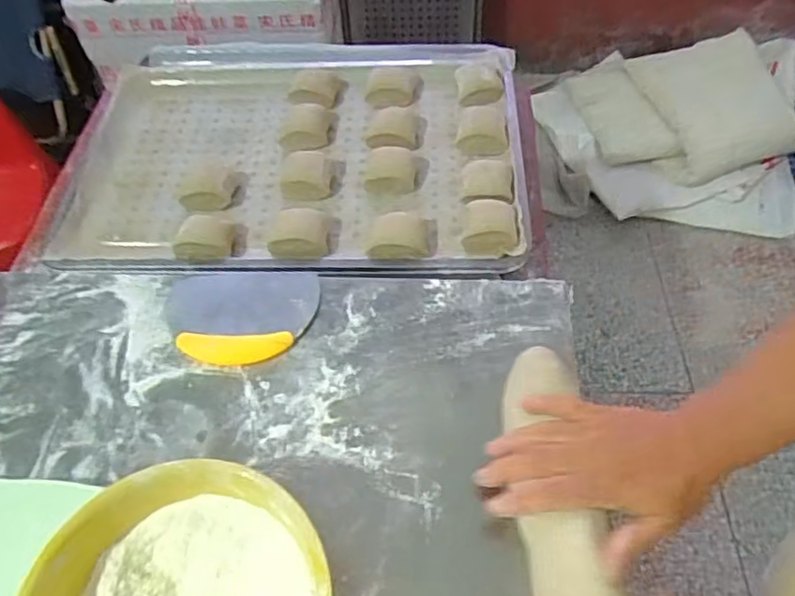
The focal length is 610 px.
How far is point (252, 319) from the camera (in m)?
0.634
